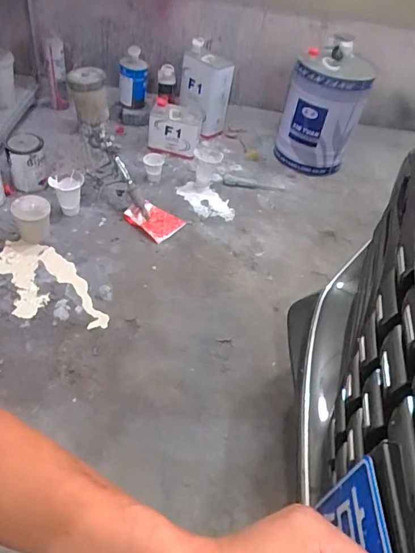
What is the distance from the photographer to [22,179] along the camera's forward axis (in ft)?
4.289

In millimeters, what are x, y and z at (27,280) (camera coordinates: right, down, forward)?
(-454, 9, 1115)

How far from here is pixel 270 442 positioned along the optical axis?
0.892 m

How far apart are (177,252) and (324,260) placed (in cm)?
44.9

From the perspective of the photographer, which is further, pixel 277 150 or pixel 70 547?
pixel 277 150

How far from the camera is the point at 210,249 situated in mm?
1308

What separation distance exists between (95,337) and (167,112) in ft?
2.953

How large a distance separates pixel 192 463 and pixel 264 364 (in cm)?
28.5

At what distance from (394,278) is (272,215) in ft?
3.448

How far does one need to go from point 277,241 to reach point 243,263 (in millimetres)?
172

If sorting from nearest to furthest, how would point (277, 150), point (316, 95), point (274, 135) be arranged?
1. point (316, 95)
2. point (277, 150)
3. point (274, 135)

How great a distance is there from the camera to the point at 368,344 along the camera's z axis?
19.46 inches

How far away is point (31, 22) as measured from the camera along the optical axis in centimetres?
154.6

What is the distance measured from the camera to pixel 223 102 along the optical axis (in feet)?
5.664

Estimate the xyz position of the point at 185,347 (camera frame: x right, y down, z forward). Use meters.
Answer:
(-0.053, 0.168, 1.047)

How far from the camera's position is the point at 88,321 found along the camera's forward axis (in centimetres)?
105.6

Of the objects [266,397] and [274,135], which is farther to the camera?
[274,135]

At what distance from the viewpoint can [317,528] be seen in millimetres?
310

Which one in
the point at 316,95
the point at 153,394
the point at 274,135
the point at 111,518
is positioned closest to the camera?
the point at 111,518

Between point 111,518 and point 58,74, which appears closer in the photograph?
point 111,518

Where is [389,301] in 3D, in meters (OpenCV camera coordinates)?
(0.184, 0.025, 0.446)

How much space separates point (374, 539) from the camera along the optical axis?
32.3cm

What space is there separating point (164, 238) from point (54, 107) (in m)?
0.812
